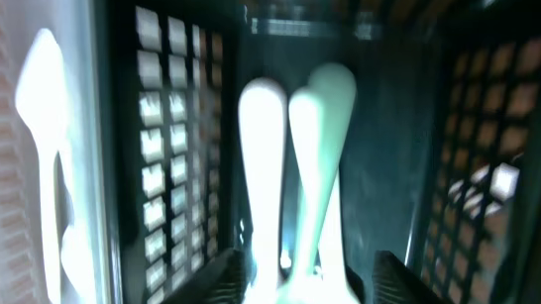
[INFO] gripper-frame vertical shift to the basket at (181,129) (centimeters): 3 up
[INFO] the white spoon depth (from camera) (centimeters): 18
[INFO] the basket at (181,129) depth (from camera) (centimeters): 12
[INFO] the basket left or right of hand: left
